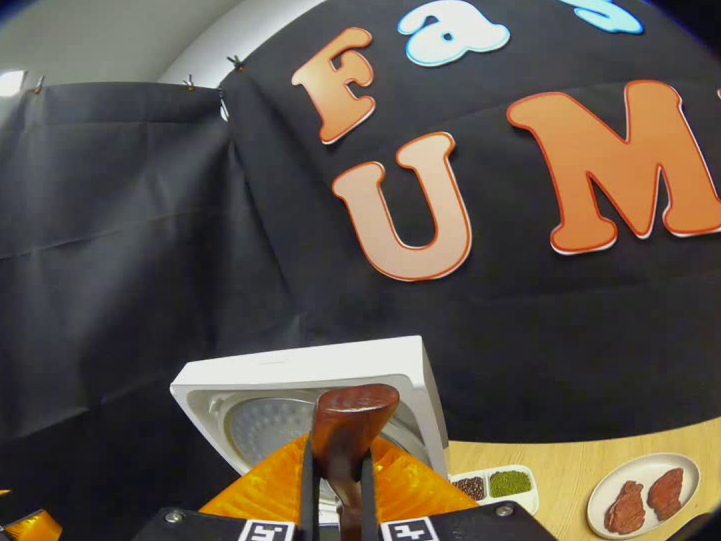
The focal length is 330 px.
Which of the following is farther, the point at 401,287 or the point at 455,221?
the point at 401,287

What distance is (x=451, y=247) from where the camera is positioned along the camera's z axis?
577 millimetres

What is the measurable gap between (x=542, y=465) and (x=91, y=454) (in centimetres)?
95.5

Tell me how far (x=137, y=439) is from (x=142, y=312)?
0.363 meters

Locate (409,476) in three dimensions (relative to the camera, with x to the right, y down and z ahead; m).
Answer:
(0.020, 0.083, 0.092)

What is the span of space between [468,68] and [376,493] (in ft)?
2.291

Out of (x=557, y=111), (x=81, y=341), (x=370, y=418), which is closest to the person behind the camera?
(x=370, y=418)

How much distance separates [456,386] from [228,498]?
2.138ft

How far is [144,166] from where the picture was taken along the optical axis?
67.6 centimetres

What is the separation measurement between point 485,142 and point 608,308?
0.381 meters

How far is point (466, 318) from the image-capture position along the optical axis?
23.55 inches

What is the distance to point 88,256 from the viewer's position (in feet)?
1.729

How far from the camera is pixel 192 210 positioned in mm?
786

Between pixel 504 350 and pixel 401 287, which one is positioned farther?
pixel 401 287

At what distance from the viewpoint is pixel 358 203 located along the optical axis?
0.674 metres

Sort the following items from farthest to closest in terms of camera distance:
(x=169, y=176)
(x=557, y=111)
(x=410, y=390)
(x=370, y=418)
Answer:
(x=169, y=176) → (x=557, y=111) → (x=410, y=390) → (x=370, y=418)

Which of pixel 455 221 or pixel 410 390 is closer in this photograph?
pixel 410 390

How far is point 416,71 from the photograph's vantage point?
20.74 inches

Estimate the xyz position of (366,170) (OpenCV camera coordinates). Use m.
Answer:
(0.016, -0.238, 0.643)

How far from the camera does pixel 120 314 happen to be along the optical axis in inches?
22.50

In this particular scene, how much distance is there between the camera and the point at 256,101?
814 mm

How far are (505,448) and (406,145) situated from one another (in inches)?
27.84

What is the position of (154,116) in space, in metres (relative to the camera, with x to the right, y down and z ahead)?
(-0.594, -0.542, 0.704)
